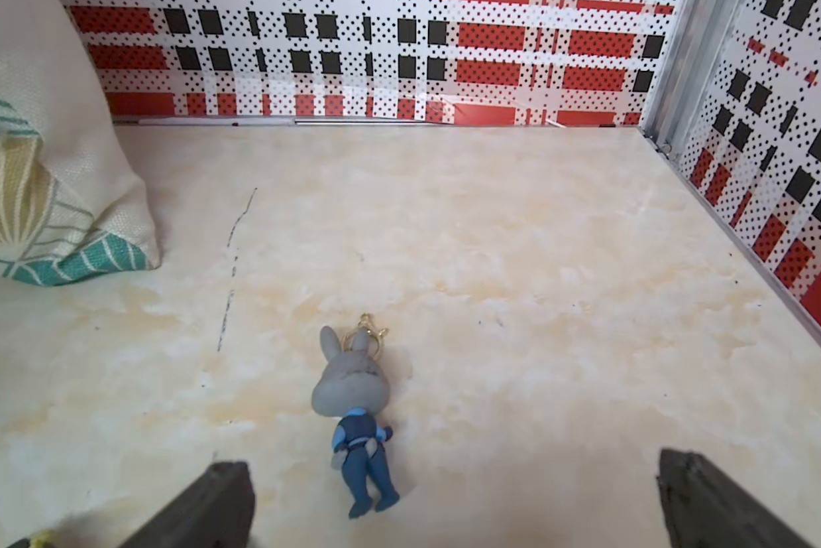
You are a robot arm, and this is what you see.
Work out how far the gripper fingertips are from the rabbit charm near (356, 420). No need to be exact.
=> 109 millimeters.
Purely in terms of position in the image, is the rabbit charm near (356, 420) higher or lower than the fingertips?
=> Higher.
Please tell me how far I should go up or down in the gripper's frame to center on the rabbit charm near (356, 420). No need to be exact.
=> 64 millimeters down.
